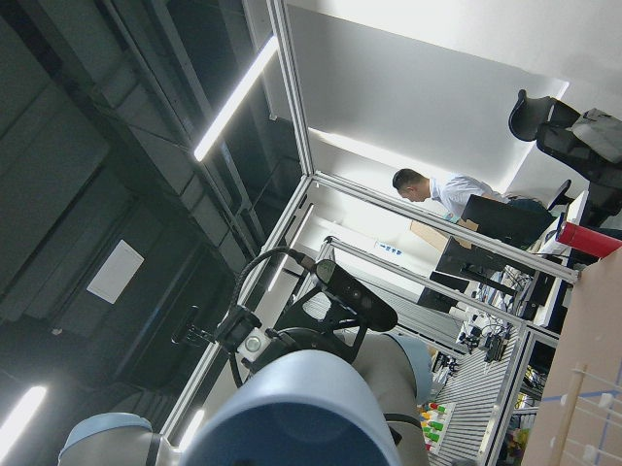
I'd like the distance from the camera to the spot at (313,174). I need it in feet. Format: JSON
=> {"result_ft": 5.1}
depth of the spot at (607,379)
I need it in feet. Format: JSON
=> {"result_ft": 3.0}
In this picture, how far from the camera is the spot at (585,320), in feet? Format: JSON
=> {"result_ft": 3.7}
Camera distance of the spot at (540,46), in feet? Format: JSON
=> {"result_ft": 9.0}
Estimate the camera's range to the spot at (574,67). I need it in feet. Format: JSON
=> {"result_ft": 9.1}
